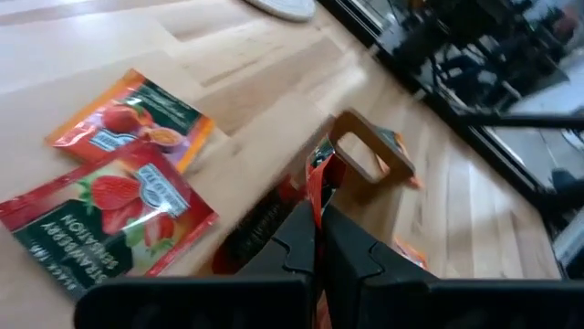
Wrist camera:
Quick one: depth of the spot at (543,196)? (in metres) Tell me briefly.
Measured from the camera, the spot at (543,196) is 0.520m away.
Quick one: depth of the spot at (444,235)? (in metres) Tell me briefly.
Measured from the camera, the spot at (444,235) is 0.311m away.
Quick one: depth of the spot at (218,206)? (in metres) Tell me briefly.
Measured from the camera, the spot at (218,206) is 0.185m away.
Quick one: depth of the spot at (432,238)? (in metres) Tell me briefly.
Measured from the camera, the spot at (432,238) is 0.295m away.
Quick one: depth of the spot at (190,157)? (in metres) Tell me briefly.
Measured from the camera, the spot at (190,157) is 0.190m away.
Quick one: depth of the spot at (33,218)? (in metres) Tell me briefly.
Measured from the camera, the spot at (33,218) is 0.124m away.
